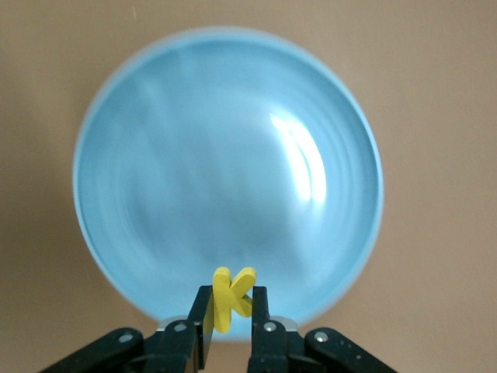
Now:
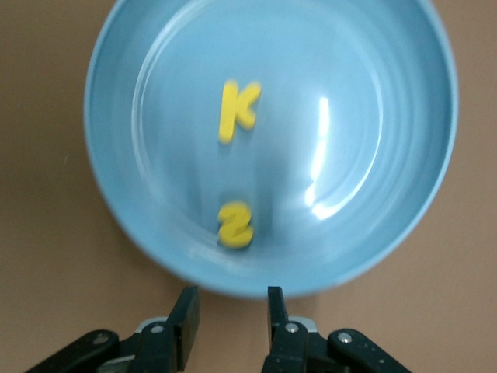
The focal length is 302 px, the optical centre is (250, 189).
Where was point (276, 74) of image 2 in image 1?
[221, 153]
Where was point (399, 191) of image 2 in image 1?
[354, 211]
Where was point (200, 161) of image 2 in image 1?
[190, 240]
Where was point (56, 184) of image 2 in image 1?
[88, 295]
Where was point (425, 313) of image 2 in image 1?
[413, 289]
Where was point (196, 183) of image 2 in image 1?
[194, 258]
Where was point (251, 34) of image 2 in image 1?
[188, 128]
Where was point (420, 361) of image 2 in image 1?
[423, 326]
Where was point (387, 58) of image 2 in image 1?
[305, 108]
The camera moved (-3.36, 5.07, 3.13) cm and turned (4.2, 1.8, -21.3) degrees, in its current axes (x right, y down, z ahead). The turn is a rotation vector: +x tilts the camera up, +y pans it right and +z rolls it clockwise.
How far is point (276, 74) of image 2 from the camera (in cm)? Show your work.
In image 1: (221, 153)
Lens distortion: small
Corrected for the turn = (221, 153) rotated by (-4.2, -1.8, 21.3) degrees = (223, 165)
Disparity in y = 165 − 74 = 91 px
Pixels from centre = 165 − 189 = -24 px
Depth = (focal length × move down − pixels from centre × move ahead) / disparity = (302 × 5.07 − (-24) × 3.13) / 91 = (1531.14 − (-75.12)) / 91 = 1606.26 / 91 = 17.7 cm
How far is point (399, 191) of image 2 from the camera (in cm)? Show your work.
In image 1: (354, 211)
Lens distortion: small
Corrected for the turn = (354, 211) rotated by (-4.2, -1.8, 21.3) degrees = (326, 267)
Disparity in y = 267 − 191 = 76 px
Pixels from centre = 267 − 189 = 78 px
Depth = (focal length × move down − pixels from centre × move ahead) / disparity = (302 × 5.07 − 78 × 3.13) / 76 = (1531.14 − 244.14) / 76 = 1287 / 76 = 16.9 cm
